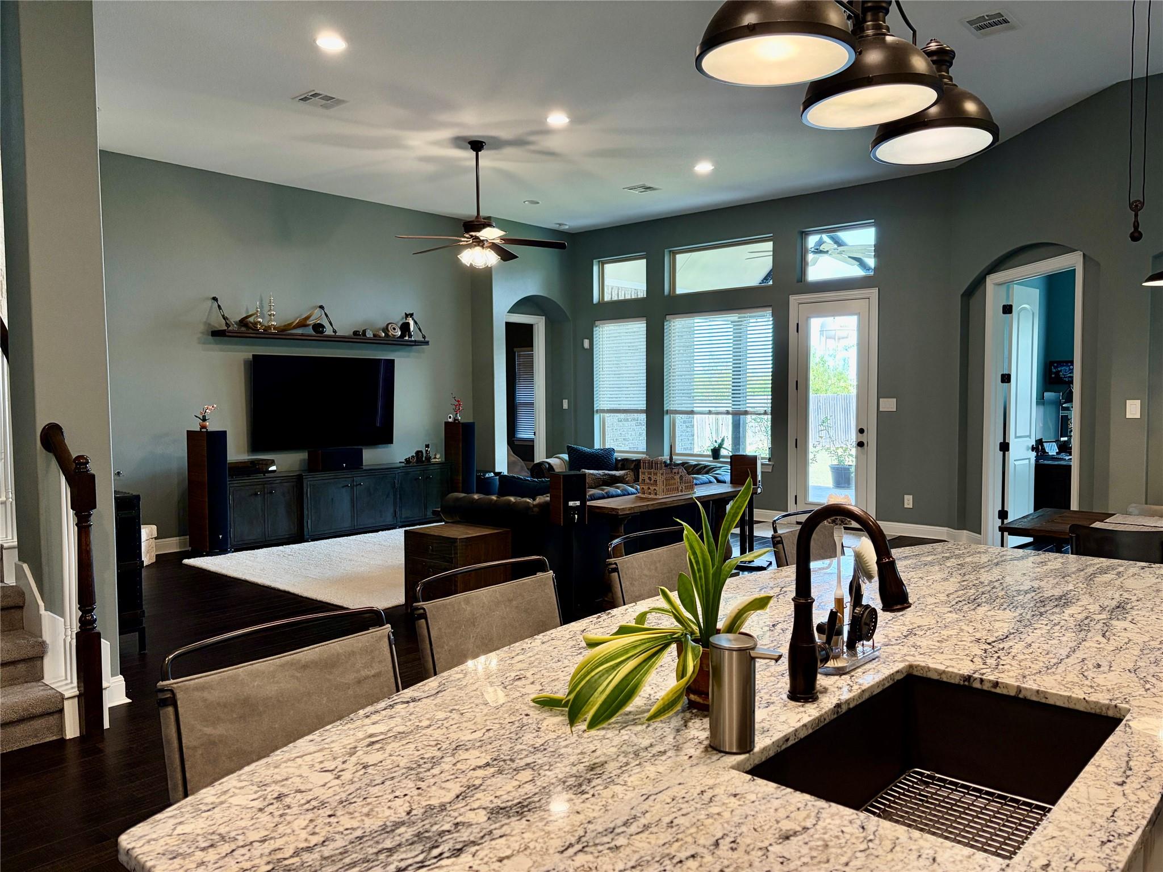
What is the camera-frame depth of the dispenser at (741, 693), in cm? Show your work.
Edges: (743, 632), (744, 753)
True span across the view: about 19.7 cm
Apparent span = sqrt((744 - 743)^2 + (753 - 632)^2) = 121 px
Focal length: about 870 px
Depth = focal length * true span / apparent span = 870 * 19.7 / 121 = 141.6 cm
